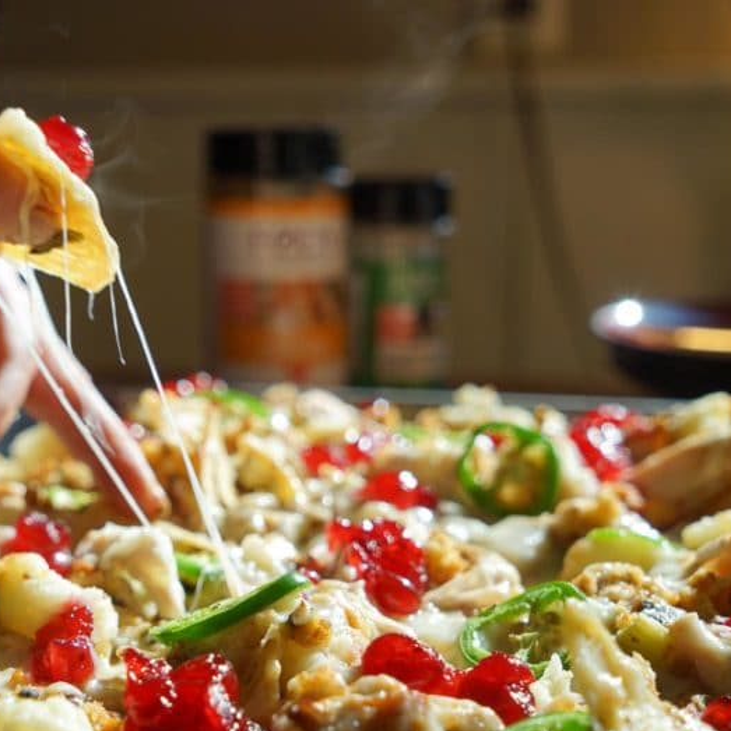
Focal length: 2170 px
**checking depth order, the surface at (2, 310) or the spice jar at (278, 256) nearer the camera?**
surface at (2, 310)

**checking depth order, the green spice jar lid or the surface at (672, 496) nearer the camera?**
surface at (672, 496)

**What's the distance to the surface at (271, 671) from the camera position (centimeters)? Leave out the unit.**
65.7

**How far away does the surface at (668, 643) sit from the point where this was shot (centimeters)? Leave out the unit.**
66.6

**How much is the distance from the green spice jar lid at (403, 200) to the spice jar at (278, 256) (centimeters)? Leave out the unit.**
7.5

